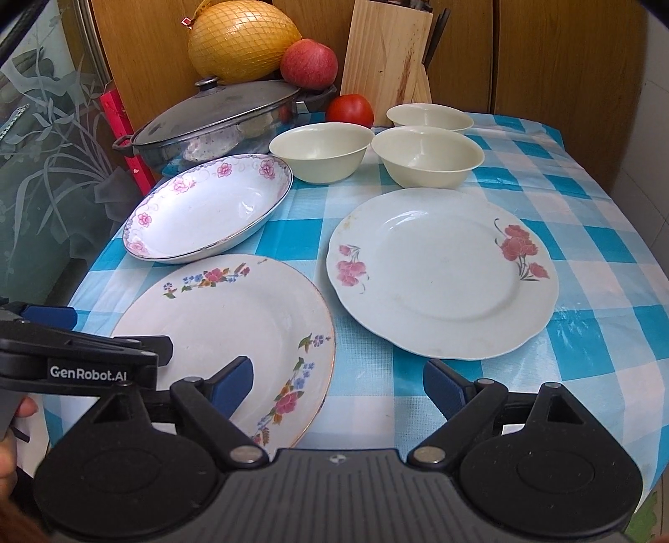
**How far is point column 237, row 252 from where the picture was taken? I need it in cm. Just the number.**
26.4

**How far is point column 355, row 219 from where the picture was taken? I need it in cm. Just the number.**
25.4

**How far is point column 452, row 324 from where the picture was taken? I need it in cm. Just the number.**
18.7

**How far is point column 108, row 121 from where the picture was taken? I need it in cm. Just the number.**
57.1

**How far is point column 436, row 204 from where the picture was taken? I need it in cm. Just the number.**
26.4

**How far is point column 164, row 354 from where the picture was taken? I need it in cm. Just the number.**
16.8

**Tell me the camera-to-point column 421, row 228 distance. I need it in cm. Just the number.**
25.0

